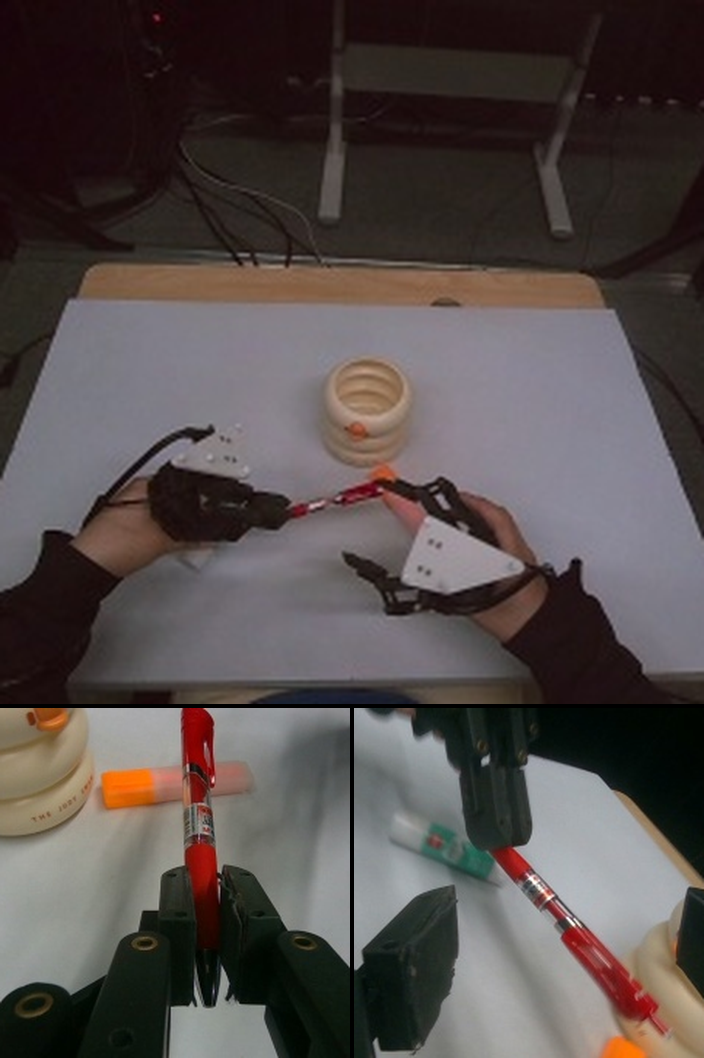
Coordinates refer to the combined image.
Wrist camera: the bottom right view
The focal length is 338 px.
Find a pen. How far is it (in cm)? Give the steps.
Location: (571, 930)
Endpoints: (569, 950), (591, 931)
Size in the image = √((591 - 569)² + (950 - 931)²) = 29 px
Physical size ≈ 1.3 cm
Depth = focal length · physical size / size in the image = 338 · 1.3 / 29 = 15.2 cm
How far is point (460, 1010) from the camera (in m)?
0.195
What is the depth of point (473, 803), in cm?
16.2
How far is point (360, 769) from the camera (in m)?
0.307
